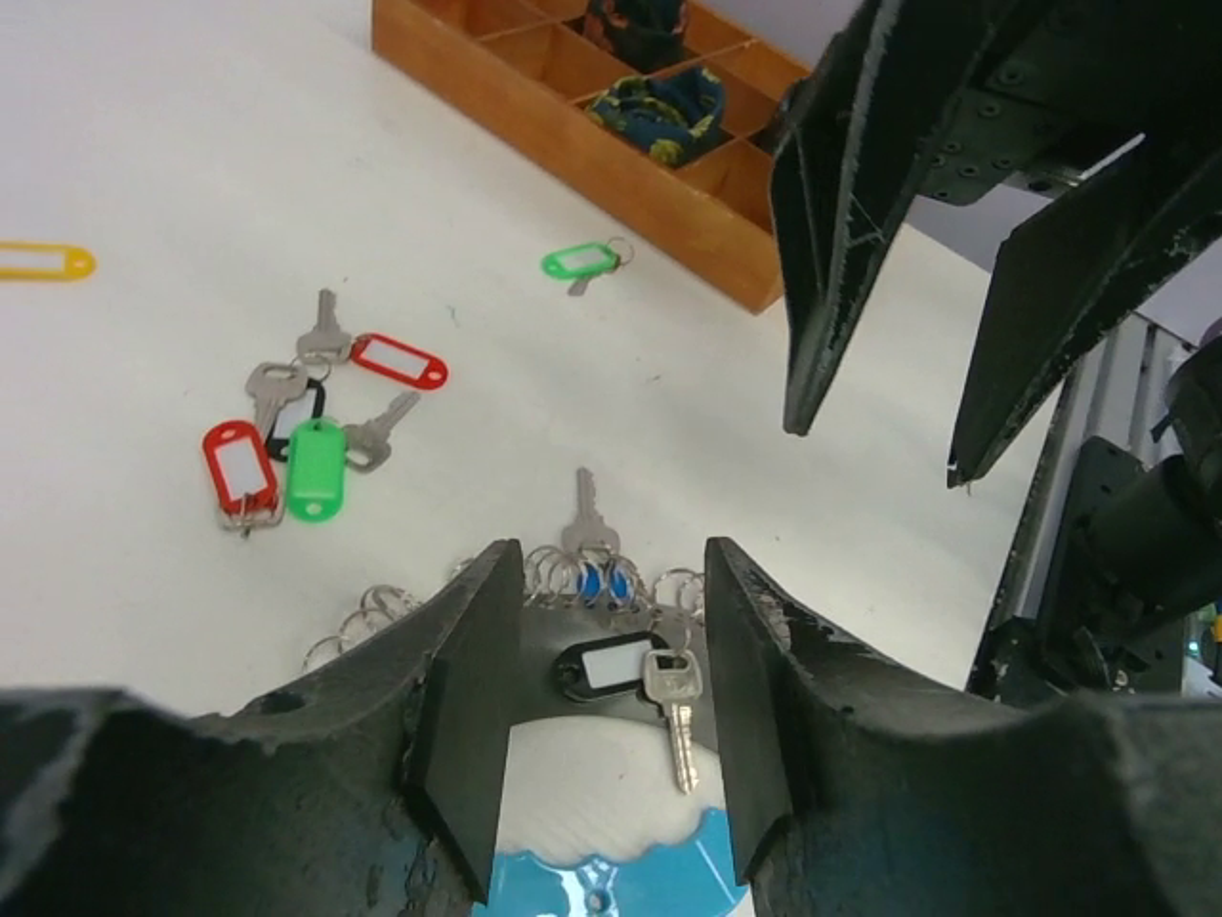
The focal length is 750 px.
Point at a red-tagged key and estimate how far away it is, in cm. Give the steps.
Pixel: (396, 362)
Edges: (354, 344), (446, 380)
Apparent size = sqrt((446 - 354)^2 + (380 - 344)^2) = 99 px
True size: about 4.7 cm
Distance = focal length * true size / apparent size = 750 * 4.7 / 99 = 35.6 cm
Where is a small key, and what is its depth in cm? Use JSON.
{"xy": [673, 679], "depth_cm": 29.3}
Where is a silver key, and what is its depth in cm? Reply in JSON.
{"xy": [587, 533], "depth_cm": 32.9}
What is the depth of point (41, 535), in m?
0.27
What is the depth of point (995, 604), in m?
0.37
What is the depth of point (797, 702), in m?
0.07
